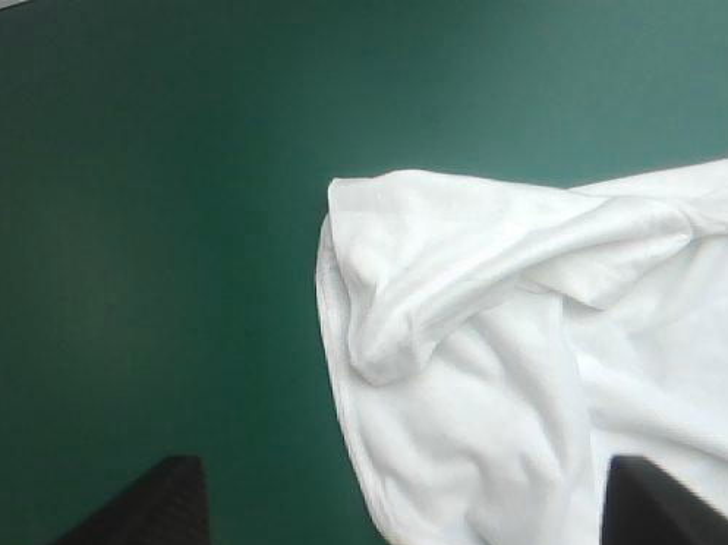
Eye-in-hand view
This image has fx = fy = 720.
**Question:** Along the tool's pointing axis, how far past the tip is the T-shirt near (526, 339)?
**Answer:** 23.8 centimeters

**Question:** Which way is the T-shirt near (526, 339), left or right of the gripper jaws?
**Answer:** Right

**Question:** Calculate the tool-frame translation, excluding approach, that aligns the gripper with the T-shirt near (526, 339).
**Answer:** 6.4 centimeters to the right and 7.0 centimeters down

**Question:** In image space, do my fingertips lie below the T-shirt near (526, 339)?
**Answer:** Yes

